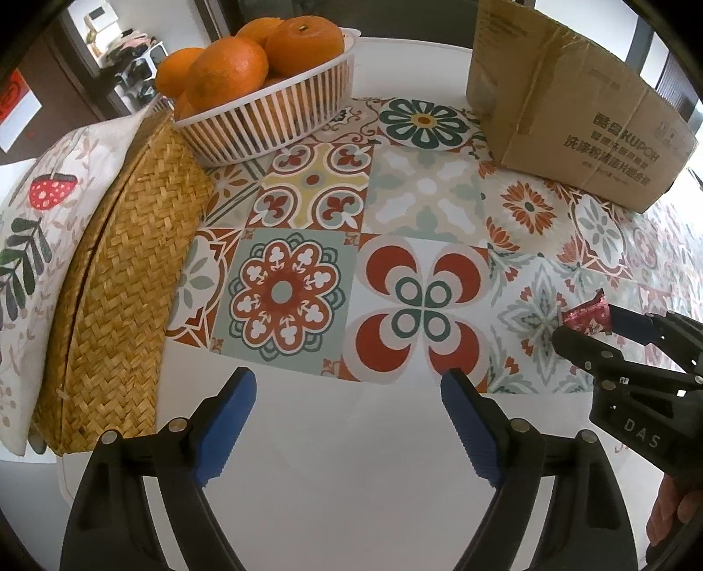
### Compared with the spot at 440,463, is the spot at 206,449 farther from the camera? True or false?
False

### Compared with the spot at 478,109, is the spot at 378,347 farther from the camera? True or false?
False

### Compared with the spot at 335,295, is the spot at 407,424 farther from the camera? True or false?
False

